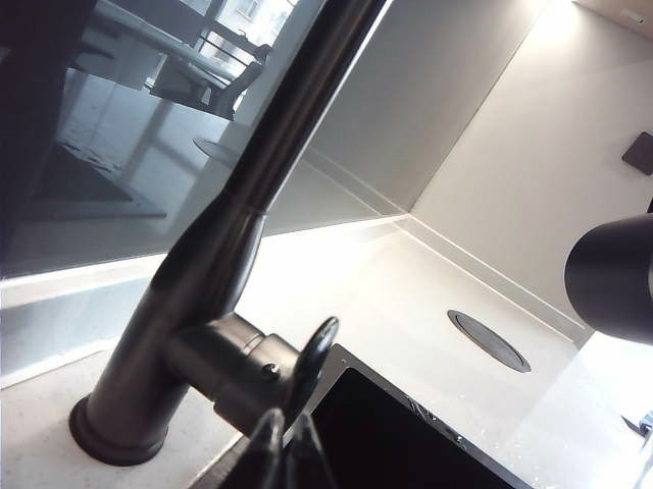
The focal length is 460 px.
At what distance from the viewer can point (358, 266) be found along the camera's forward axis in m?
0.787

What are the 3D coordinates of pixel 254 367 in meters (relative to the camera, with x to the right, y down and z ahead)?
(-0.035, 0.053, 0.203)

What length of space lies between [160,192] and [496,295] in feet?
3.699

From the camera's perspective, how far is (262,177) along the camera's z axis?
0.200 metres

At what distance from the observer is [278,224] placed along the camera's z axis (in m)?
0.549

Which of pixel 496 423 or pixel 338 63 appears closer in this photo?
pixel 338 63

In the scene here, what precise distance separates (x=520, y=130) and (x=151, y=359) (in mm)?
1252

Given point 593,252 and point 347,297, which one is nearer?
point 593,252

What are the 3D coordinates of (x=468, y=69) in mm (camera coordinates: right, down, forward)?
(271, -358, 946)

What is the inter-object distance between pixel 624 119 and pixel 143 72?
1278mm

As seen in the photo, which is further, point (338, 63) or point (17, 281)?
point (17, 281)

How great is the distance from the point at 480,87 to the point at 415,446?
97.1 centimetres

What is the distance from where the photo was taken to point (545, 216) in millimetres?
1253

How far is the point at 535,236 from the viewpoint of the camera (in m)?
1.264

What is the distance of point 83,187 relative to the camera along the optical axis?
237 millimetres

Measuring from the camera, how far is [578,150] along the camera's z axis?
3.990 feet

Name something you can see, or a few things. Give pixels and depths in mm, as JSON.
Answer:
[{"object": "round metal cap", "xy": [488, 339], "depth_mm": 825}]

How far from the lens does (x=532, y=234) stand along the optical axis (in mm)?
1267
